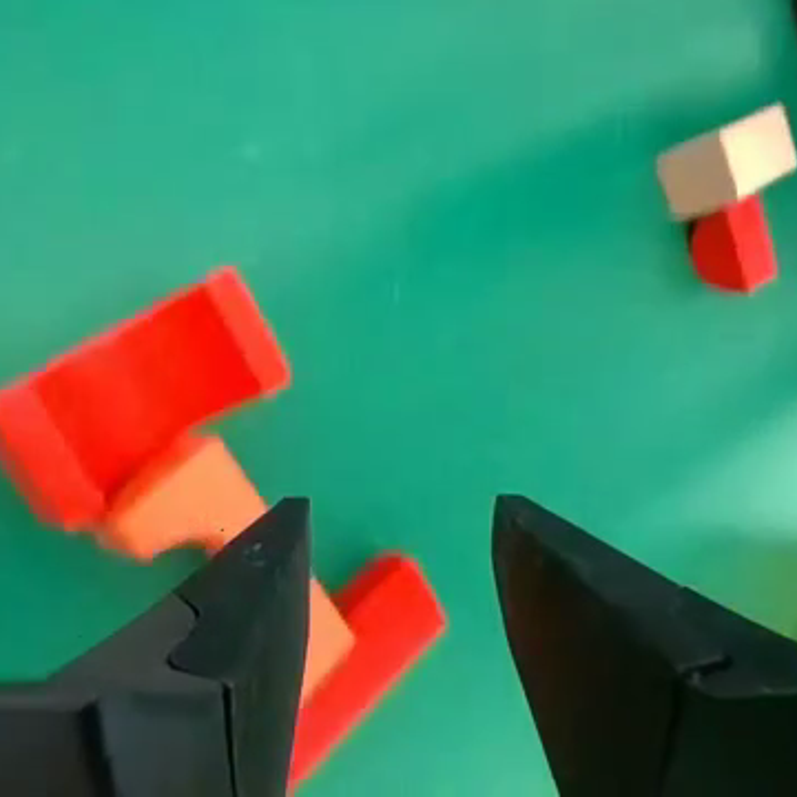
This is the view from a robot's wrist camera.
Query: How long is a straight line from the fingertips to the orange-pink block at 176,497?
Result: Distance is 6.0 centimetres.
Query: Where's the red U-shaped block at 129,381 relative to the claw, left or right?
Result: Left for the red U-shaped block at 129,381.
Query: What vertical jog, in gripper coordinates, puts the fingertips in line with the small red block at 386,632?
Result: It's 6.9 centimetres down in the gripper's frame.
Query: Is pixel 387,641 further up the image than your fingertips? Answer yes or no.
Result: No.
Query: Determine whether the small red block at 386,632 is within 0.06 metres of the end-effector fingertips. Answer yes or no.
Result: No
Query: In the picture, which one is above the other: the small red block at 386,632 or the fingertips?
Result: The fingertips appear above the small red block at 386,632 in the picture.
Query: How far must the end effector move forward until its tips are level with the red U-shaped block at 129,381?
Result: Looks like 5.2 centimetres.
